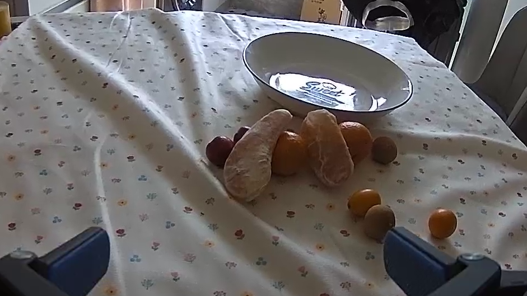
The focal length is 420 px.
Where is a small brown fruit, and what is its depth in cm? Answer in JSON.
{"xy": [379, 219], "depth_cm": 30.6}
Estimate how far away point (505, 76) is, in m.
1.230
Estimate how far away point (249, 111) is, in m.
0.446
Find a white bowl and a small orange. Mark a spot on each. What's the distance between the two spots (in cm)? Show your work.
White bowl: at (308, 72), depth ≈ 53.2 cm
Small orange: at (289, 153), depth ≈ 35.0 cm
Difference across the image ≈ 10.4 cm
Depth difference = 53.2 - 35.0 = 18.2 cm
Distance = √(difference across the image² + depth difference²) = √(10.4² + 18.2²) = 21.0 cm
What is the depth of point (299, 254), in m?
0.283
